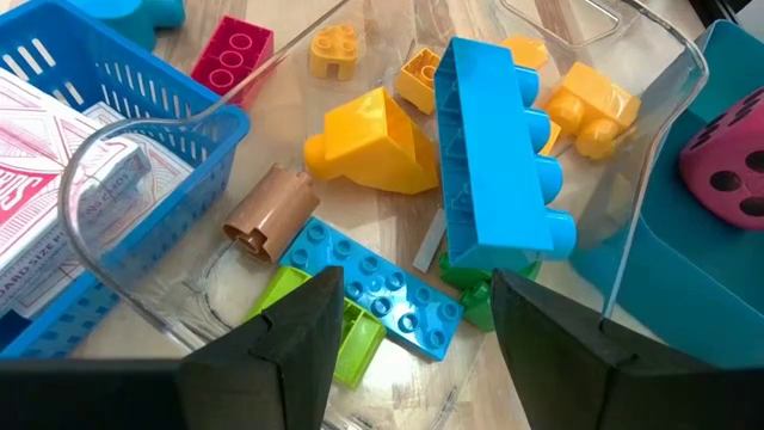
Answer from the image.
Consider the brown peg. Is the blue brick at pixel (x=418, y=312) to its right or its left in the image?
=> right
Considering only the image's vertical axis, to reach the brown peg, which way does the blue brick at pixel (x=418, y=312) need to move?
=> up
